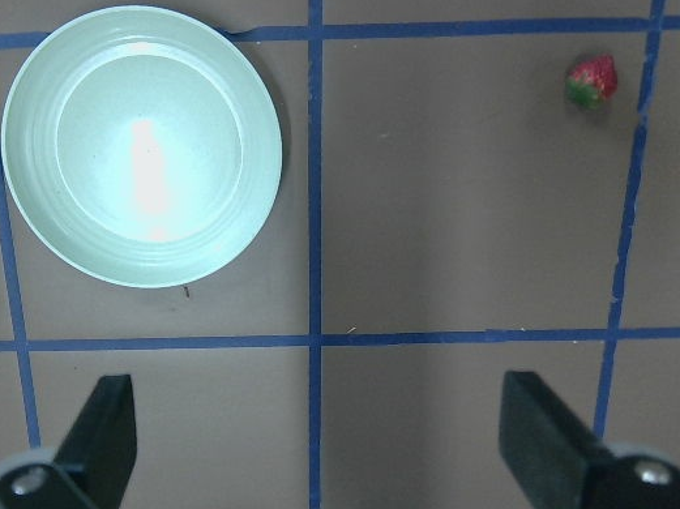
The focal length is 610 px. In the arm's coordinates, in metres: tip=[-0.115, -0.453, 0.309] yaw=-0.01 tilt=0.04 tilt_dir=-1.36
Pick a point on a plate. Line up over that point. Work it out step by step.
Plate: at (141, 146)
Going straight down, the gripper lands at: (293, 187)
Error right in the image ≈ -0.110 m
Error up in the image ≈ 0.033 m
Image right, in the arm's axes = (cos(yaw), sin(yaw)) = (cos(-0.01), sin(-0.01)) = (1.000, -0.010)
Image up, in the arm's axes = (-sin(yaw), cos(yaw)) = (0.010, 1.000)
Move = error right × image right + error up × image up = -0.110 × (1.000, -0.010) + 0.033 × (0.010, 1.000) = (-0.110, 0.034) m
New position = tip + move = (-0.115, -0.453) + (-0.110, 0.034) = (-0.225, -0.419) m
Length of the move = √((-0.110)² + 0.034²) = 0.115 m
Lined up already (within 0.02 m)? 0.115 ≥ 0.02, so no
